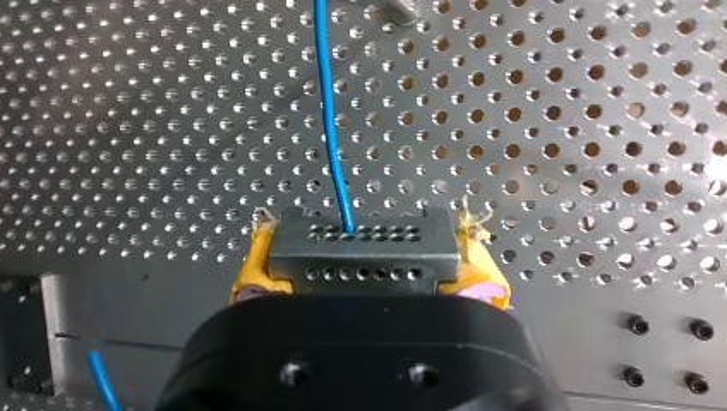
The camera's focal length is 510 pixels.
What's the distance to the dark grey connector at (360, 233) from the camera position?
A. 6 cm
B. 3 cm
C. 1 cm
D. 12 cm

D. 12 cm

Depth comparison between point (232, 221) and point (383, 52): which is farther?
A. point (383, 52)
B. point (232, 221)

B. point (232, 221)

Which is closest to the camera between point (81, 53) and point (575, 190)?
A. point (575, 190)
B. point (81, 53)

A. point (575, 190)

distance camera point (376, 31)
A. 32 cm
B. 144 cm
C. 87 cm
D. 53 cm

A. 32 cm

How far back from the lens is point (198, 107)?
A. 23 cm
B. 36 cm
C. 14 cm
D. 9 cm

B. 36 cm

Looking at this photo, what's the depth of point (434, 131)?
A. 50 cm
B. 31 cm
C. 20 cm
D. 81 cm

B. 31 cm

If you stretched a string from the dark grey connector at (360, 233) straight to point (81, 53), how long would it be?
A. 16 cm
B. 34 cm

B. 34 cm

